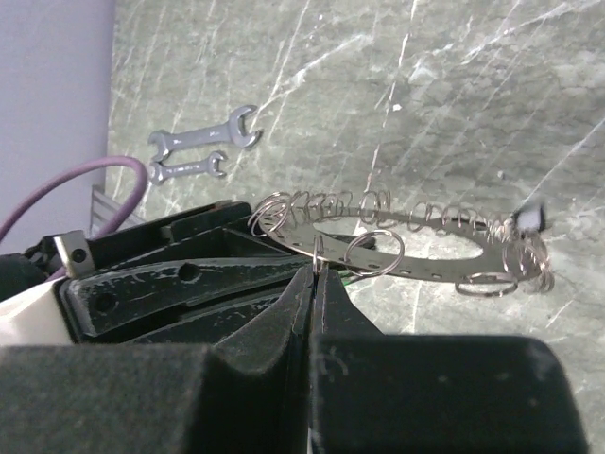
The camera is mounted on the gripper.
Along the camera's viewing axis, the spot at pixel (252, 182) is 0.503 m out.
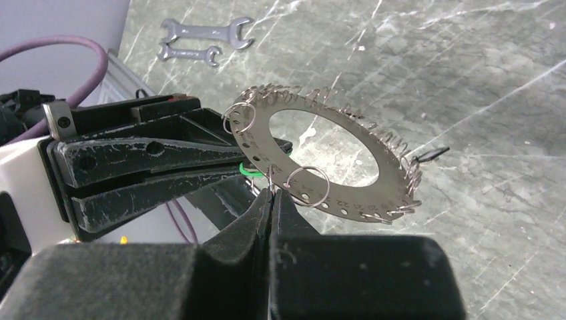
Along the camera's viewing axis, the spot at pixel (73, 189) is 0.155 m out.
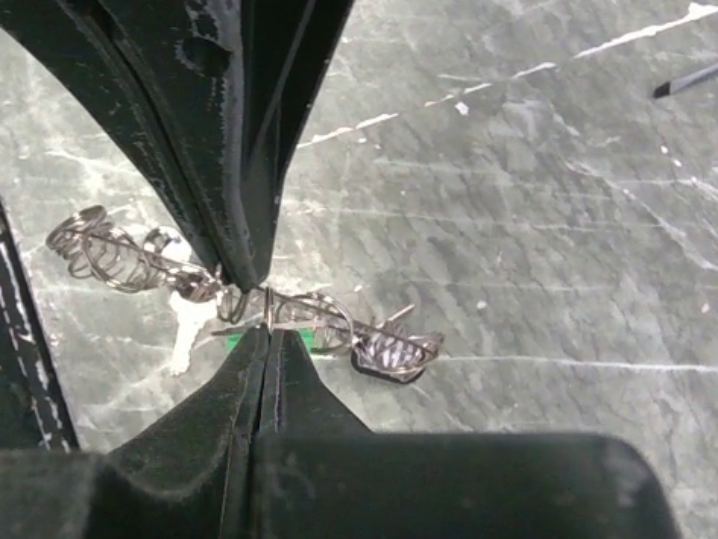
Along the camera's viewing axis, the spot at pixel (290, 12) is 0.132 m out.
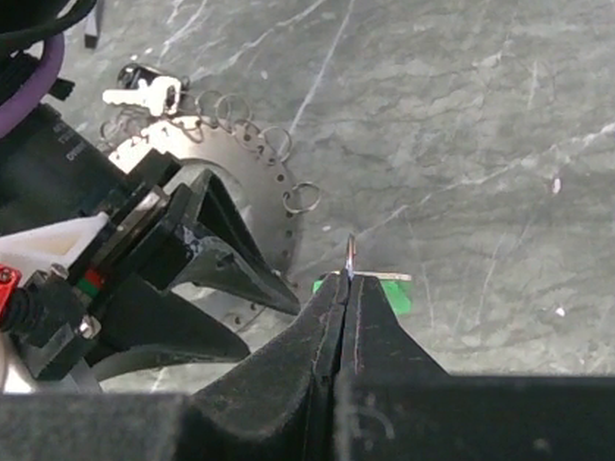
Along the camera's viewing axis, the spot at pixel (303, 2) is 0.404 m out.
